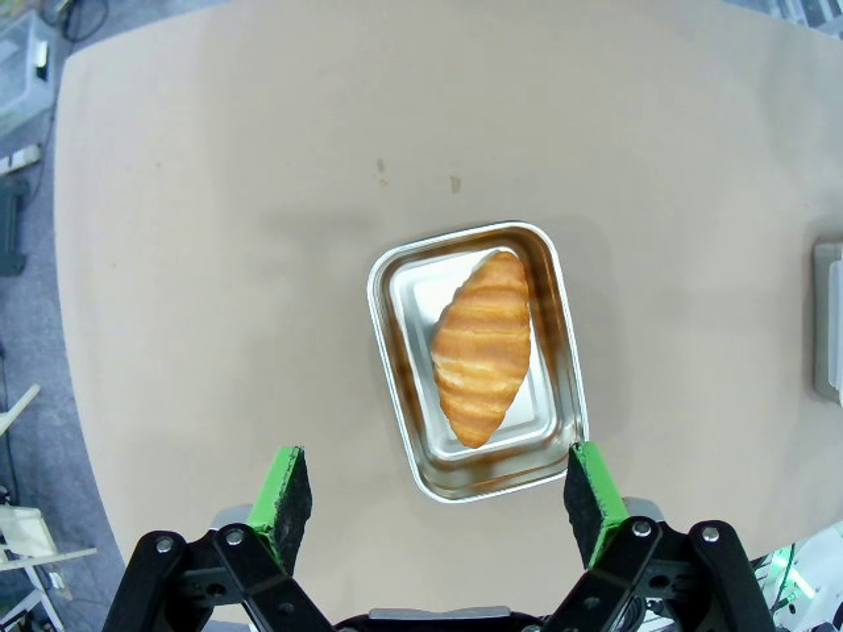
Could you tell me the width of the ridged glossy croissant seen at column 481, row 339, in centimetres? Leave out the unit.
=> 6.8
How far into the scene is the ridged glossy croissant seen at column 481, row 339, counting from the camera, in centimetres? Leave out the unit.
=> 32.0
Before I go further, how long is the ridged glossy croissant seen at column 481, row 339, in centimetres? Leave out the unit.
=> 13.3
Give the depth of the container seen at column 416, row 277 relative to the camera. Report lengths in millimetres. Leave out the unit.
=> 356
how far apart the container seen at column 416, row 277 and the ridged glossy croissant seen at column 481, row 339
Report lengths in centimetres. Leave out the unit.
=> 7.2
